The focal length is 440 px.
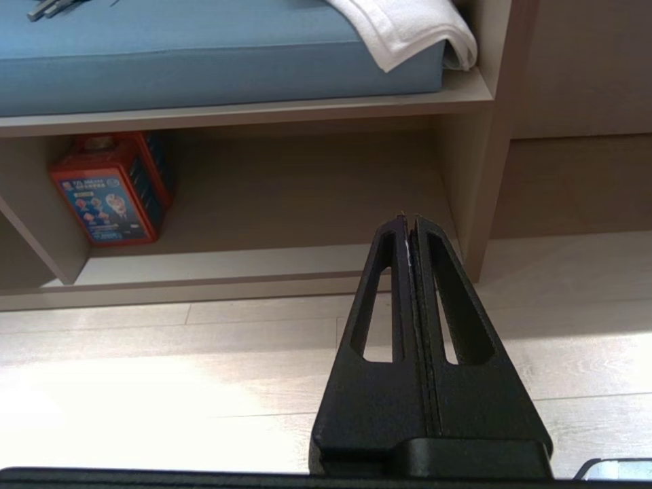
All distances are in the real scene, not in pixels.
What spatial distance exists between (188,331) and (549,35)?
1066 millimetres

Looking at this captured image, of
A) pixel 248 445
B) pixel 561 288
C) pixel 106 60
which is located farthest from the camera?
pixel 561 288

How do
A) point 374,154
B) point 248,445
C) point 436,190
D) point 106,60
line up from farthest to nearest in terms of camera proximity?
point 374,154 > point 436,190 > point 248,445 > point 106,60

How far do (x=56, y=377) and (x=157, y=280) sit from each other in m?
0.25

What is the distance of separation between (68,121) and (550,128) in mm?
1118

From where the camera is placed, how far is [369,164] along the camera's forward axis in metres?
1.08

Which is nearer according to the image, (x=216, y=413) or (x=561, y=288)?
(x=216, y=413)

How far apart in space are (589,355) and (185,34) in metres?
0.84

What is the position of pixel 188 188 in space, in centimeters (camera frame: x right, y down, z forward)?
(-32.3, -13.5, 109.2)

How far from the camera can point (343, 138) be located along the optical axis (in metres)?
1.17

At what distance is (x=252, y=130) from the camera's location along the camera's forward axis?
1.21 metres

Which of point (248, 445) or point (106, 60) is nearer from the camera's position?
point (106, 60)

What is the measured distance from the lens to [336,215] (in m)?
0.98

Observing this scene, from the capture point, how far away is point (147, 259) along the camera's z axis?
37.46 inches

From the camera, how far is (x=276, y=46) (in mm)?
599

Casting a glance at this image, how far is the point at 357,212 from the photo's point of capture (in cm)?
97.8

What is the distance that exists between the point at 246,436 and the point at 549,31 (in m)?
1.10

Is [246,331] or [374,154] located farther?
[374,154]

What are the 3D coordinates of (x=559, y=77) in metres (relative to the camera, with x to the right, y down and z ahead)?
(0.609, -0.435, 1.089)

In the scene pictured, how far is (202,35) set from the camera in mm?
612

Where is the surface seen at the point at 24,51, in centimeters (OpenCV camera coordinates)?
(-39.6, -25.5, 62.6)

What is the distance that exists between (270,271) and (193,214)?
0.26 metres

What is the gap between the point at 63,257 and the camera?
0.90m
